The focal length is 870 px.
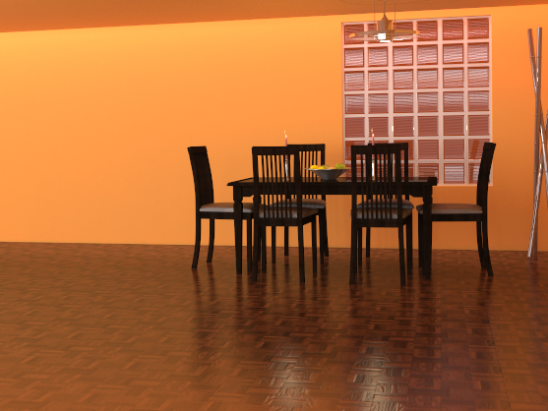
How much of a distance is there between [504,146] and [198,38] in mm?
2459

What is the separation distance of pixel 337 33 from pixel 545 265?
2.27 m

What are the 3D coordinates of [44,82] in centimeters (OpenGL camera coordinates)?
(-191, 103, -710)

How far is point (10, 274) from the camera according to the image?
18.0ft

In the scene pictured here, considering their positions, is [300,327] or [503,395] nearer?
[503,395]

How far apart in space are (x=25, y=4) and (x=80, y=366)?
289cm

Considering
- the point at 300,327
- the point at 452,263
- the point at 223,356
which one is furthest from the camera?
the point at 452,263

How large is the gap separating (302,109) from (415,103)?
0.85 metres

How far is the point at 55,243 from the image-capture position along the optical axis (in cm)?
714

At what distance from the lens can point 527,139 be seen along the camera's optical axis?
6.44 m

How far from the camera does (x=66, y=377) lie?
3136 millimetres

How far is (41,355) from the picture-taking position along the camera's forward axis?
3444mm

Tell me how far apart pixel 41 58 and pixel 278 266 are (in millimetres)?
2865

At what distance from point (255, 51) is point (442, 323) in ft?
11.0

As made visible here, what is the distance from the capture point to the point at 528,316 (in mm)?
4205

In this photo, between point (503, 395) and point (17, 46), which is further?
point (17, 46)

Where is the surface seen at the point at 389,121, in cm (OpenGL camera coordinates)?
(86, 64, -663)

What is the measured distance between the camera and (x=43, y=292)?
4.85m

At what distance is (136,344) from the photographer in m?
3.63

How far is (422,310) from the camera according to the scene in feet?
14.3

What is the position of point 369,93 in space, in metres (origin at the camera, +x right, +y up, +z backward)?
(0.72, 0.85, -6.63)

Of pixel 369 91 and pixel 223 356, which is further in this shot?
pixel 369 91

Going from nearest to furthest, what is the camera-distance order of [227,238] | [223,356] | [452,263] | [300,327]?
1. [223,356]
2. [300,327]
3. [452,263]
4. [227,238]
